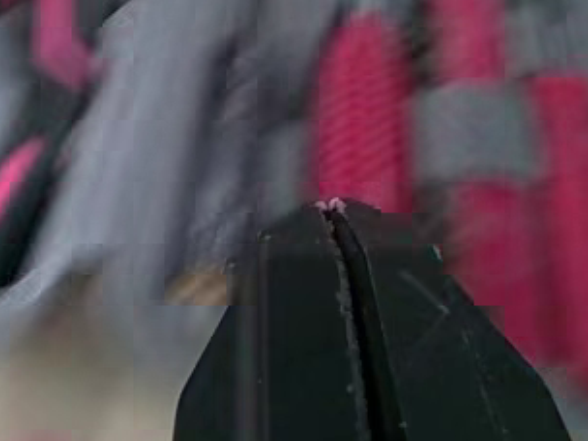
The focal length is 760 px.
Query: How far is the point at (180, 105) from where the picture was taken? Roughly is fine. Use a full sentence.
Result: From the viewpoint of this photo, the point at (180, 105) is 16 centimetres away.
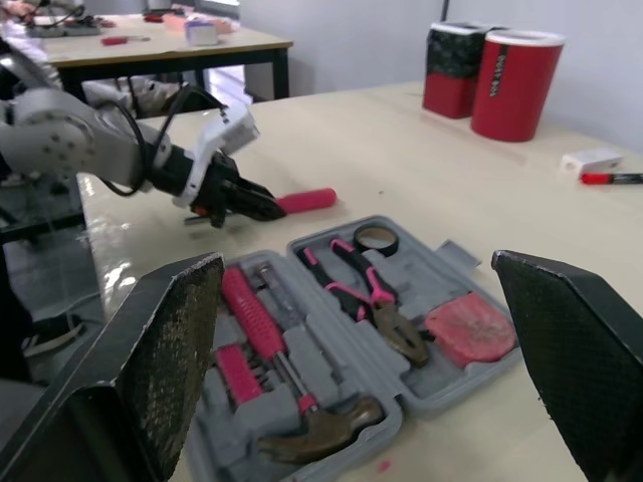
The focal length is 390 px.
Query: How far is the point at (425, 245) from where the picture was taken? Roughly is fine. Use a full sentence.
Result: From the viewpoint of this photo, the point at (425, 245) is 37 centimetres away.
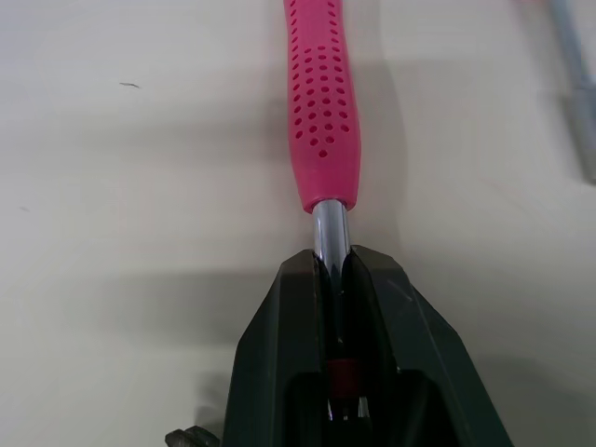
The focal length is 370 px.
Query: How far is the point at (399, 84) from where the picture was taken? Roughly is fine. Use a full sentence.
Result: From the viewpoint of this photo, the point at (399, 84) is 12 centimetres away.
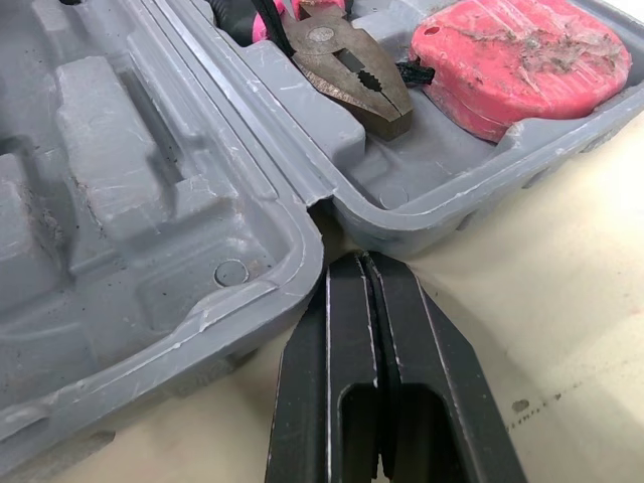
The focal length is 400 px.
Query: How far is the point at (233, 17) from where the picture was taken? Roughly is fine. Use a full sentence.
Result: From the viewpoint of this photo, the point at (233, 17) is 13 centimetres away.
